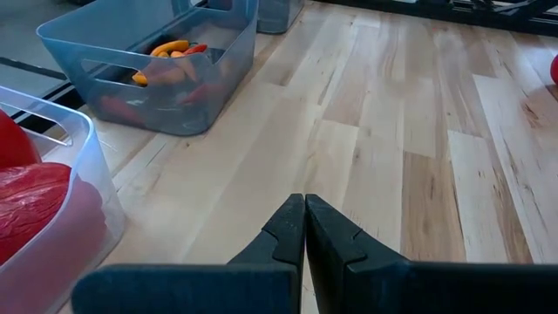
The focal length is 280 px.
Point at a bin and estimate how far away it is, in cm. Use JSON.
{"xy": [99, 38], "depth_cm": 28.6}
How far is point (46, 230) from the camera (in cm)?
12.9
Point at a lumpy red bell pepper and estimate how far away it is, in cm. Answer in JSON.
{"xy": [18, 153], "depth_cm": 16.3}
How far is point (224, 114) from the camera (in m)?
0.29
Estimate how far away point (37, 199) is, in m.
0.14
